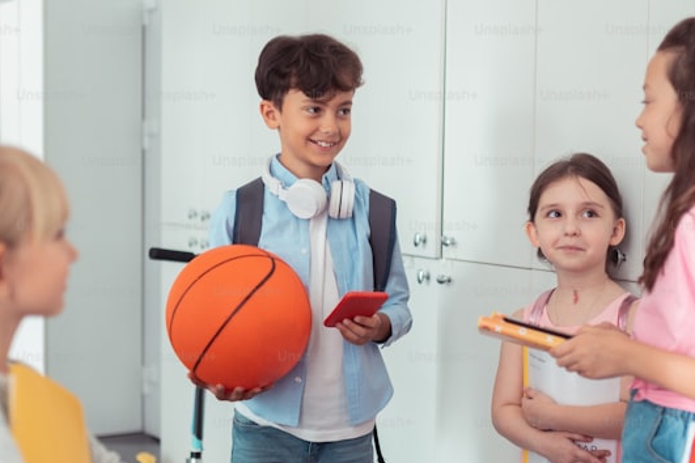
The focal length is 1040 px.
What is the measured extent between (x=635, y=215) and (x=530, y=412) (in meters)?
0.45

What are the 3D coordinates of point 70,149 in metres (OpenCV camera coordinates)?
(-1.30, -0.38, 4.91)

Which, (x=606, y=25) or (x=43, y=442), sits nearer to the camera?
(x=43, y=442)

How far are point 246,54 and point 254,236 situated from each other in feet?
4.26

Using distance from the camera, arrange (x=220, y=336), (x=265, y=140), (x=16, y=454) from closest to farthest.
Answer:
(x=16, y=454), (x=220, y=336), (x=265, y=140)

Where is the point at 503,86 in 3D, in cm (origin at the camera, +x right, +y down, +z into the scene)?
(36, -33, 240)

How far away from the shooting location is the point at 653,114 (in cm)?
162

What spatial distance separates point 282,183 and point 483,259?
0.57 m

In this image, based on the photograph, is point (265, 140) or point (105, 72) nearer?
point (265, 140)

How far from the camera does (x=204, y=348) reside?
1.99m

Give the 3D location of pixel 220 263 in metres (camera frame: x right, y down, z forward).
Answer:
(-0.25, 0.06, 2.04)

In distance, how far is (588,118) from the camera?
216 centimetres

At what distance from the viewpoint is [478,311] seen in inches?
97.8

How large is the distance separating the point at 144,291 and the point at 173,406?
1397mm

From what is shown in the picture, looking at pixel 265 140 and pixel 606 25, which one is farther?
pixel 265 140

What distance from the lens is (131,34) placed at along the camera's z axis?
5.03 metres

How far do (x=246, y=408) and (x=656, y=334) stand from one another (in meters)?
0.93

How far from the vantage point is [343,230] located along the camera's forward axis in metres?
2.22

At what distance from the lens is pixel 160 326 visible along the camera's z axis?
454 cm

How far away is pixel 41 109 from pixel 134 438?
164 centimetres

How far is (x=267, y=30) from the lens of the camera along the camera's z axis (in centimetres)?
325

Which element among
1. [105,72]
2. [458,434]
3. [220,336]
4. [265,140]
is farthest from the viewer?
[105,72]

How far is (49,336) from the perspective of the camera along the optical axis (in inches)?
191
